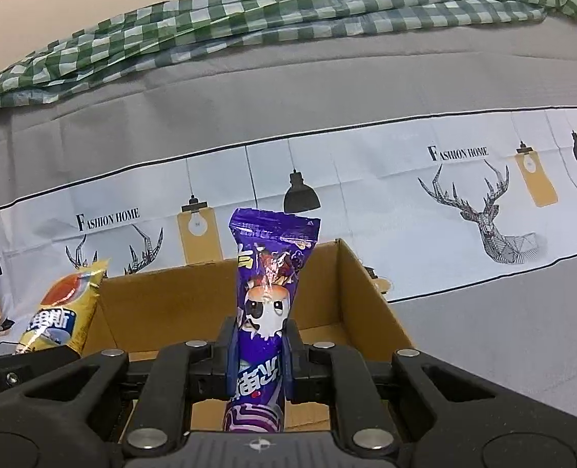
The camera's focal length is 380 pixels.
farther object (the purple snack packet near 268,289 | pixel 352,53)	pixel 352,53
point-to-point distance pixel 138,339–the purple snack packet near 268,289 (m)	0.334
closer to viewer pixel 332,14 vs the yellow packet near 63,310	yellow packet near 63,310
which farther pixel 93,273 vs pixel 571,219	pixel 571,219
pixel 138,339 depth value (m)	0.405
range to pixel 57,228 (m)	0.585
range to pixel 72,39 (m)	0.634
